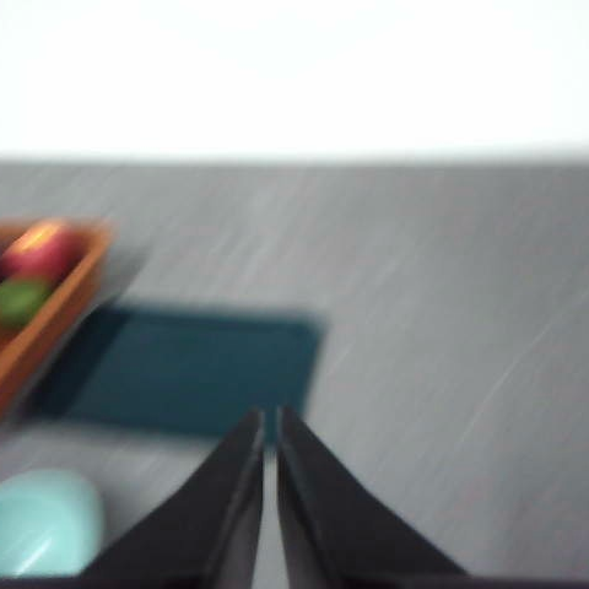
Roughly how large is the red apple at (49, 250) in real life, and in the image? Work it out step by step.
Physical span: about 7.1 cm
Edges: (11, 245), (76, 255)
Span in the image = sqrt((76 - 11)^2 + (255 - 245)^2) = 66 px
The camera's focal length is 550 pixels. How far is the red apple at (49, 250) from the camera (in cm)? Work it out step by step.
Distance from the camera = focal length * physical span / span in the image = 550 * 7.1 / 66 = 59.2 cm
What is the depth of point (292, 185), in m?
0.81
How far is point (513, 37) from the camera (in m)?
0.69
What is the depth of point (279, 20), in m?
0.75
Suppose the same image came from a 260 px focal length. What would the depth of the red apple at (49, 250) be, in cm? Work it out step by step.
Distance from the camera = focal length * physical span / span in the image = 260 * 7.1 / 66 = 28.0 cm
